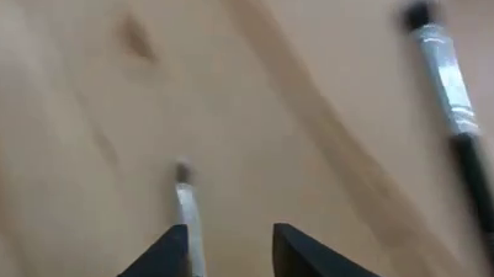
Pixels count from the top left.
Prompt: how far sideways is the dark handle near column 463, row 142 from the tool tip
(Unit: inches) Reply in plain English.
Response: Best guess: 3.1 inches to the right.

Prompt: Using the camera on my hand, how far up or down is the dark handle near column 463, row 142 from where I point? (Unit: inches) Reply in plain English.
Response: Nudge it 0.7 inches up.

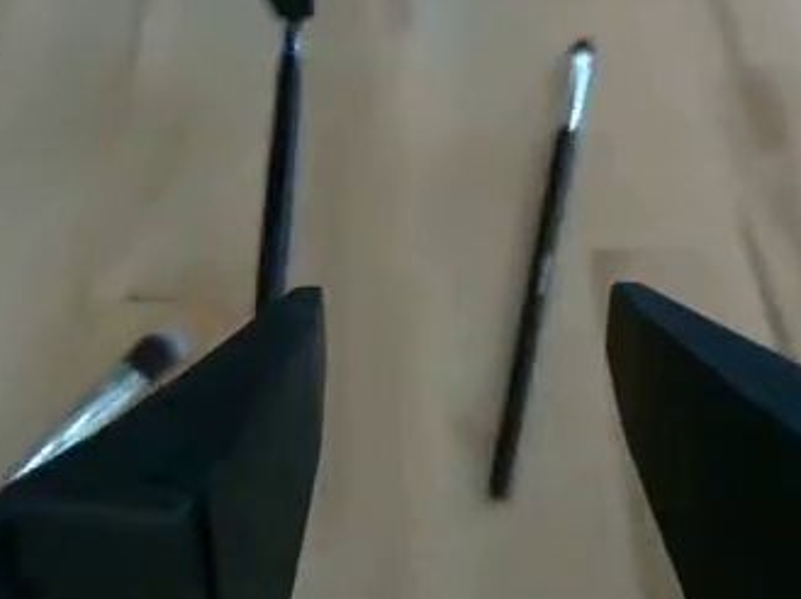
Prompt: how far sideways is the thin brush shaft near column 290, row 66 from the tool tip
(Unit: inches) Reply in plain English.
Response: Best guess: 1.9 inches to the left.

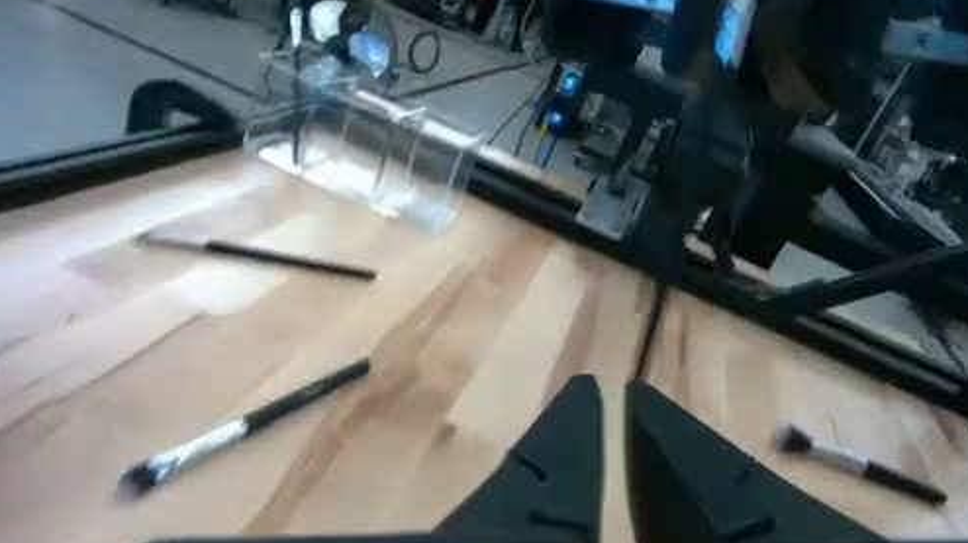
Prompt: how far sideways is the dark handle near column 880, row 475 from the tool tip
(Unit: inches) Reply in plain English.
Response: Best guess: 8.6 inches to the right.

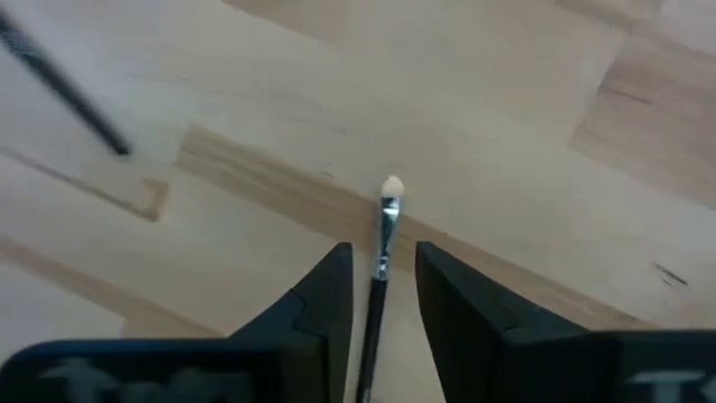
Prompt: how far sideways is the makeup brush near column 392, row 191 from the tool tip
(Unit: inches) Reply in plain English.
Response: Best guess: 0.1 inches to the right.

